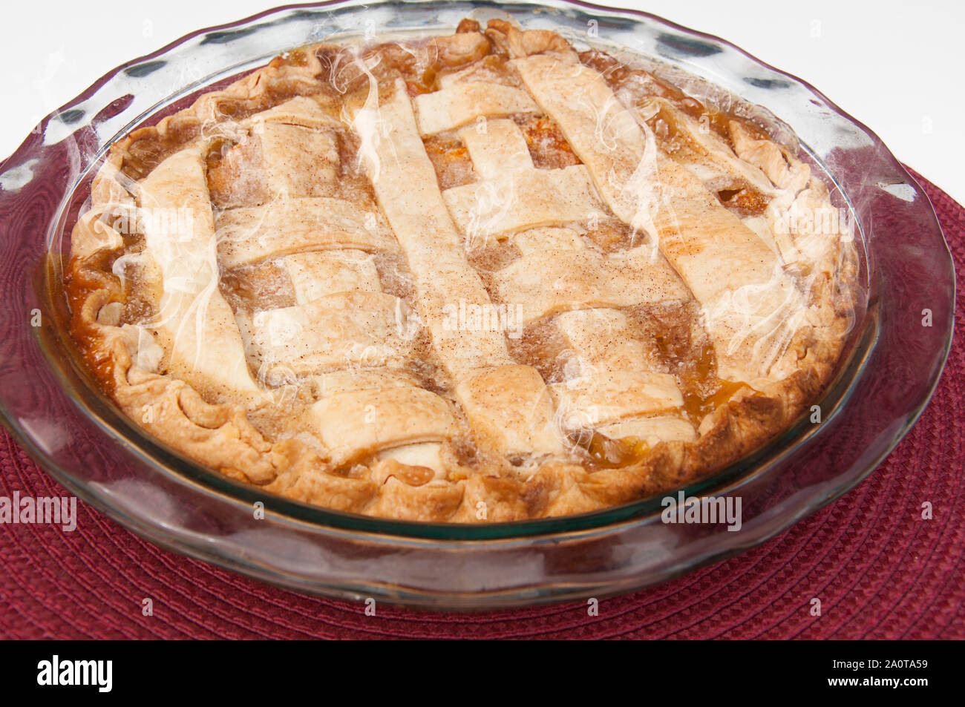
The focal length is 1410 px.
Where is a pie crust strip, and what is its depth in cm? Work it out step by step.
Location: (450, 283)
Endpoints: (372, 106), (525, 450)
Size in pixels = sqrt((525 - 372)^2 + (450 - 106)^2) = 376 px
Real size: about 11.1 cm
Distance = focal length * real size / size in pixels = 1410 * 11.1 / 376 = 41.6 cm
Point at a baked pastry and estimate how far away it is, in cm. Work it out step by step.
Location: (459, 280)
Endpoints: (64, 275), (852, 286)
Size in pixels = sqrt((852 - 64)^2 + (286 - 275)^2) = 788 px
Real size: about 23.1 cm
Distance = focal length * real size / size in pixels = 1410 * 23.1 / 788 = 41.3 cm
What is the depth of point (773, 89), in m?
0.474
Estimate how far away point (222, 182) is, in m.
0.447
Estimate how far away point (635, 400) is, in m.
0.380
